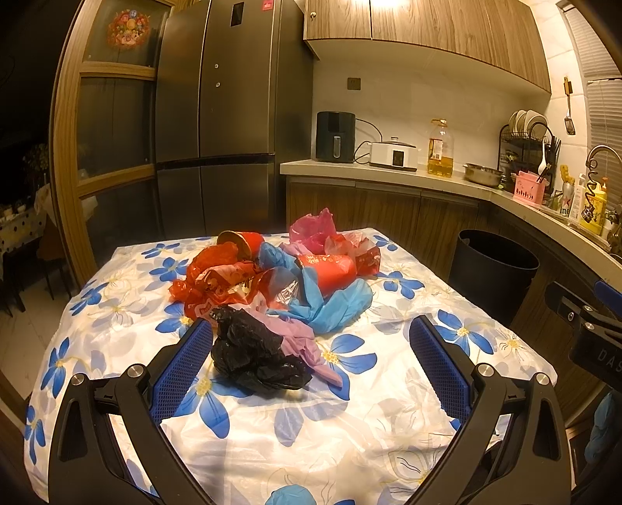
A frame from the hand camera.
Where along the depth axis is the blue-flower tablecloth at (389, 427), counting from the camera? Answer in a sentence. It's about 18.0 cm away.
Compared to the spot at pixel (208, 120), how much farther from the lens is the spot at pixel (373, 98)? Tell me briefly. 36.5 cm.
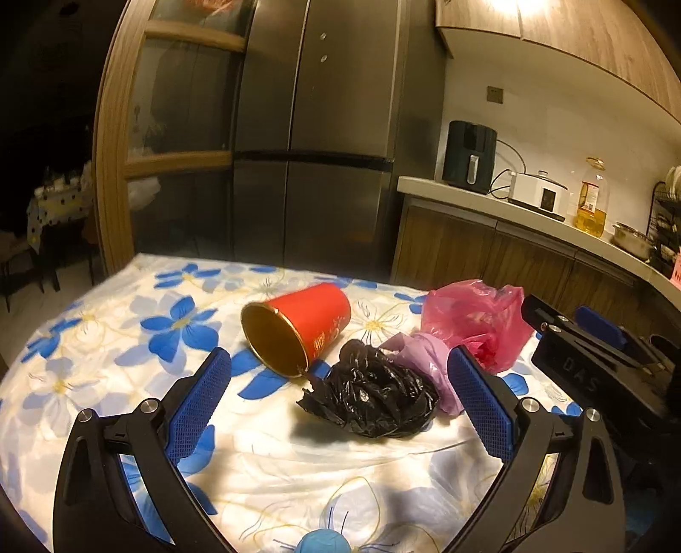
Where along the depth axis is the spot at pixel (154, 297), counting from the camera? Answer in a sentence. It's about 27.2 cm away.
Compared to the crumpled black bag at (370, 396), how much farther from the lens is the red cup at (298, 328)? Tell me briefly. 3.1 cm.
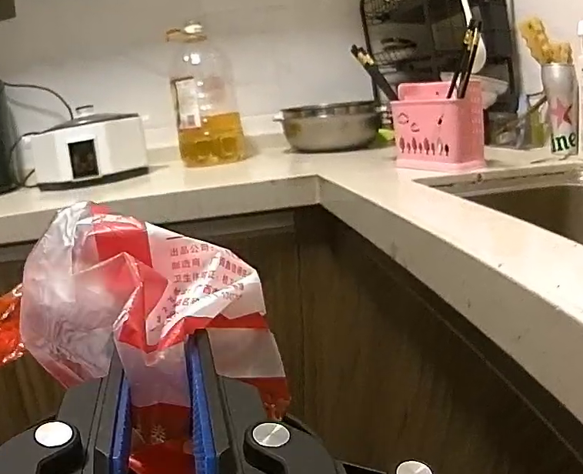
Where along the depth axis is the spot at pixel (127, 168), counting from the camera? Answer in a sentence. It's about 95.7 cm away.
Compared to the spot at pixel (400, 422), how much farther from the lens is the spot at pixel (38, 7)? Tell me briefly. 52.2 cm.
